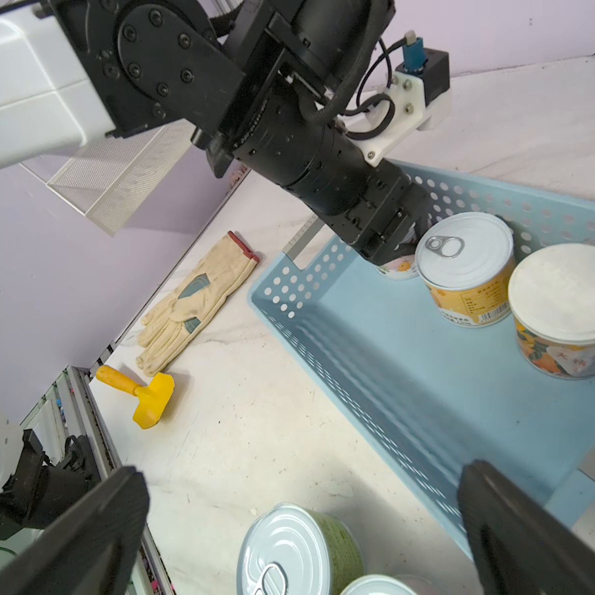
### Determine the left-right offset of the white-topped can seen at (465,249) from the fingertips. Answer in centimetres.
13.7 cm right

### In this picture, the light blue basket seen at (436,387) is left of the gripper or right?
right

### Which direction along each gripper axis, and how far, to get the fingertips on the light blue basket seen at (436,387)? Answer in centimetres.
11.8 cm right; 11.4 cm down; 16.6 cm forward

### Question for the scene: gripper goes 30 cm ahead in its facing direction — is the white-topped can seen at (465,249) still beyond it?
no

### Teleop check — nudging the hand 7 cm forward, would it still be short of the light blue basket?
yes

